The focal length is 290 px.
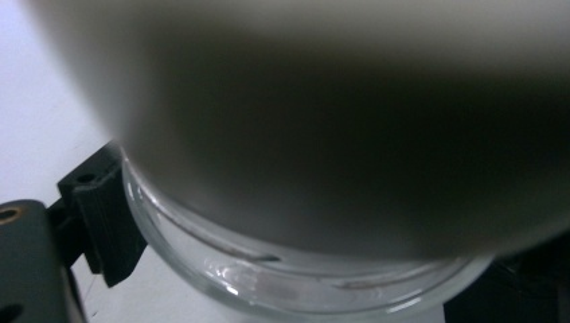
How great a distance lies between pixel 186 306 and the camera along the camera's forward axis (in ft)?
0.527

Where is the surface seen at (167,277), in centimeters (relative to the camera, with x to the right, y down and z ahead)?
(-6.8, 6.7, 16.7)

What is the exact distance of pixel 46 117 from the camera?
0.716 ft

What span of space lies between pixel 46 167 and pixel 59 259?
185 millimetres

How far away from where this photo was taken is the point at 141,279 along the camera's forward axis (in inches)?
6.53

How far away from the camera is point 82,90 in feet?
0.760

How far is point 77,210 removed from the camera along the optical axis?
2.70 inches

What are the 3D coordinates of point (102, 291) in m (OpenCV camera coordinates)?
(-0.102, 0.072, 0.161)

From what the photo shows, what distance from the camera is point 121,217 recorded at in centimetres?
7.3

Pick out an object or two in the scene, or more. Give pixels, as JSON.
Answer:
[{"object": "glass jar", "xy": [289, 285]}, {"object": "lid", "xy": [336, 135]}]

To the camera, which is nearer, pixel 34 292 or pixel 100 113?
pixel 34 292

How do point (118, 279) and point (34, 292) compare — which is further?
point (118, 279)

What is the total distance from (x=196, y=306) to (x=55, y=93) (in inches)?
7.96

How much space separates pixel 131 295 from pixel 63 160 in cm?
10.8

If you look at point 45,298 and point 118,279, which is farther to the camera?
point 118,279

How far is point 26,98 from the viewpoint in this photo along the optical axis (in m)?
0.226

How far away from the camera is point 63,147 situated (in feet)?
0.677
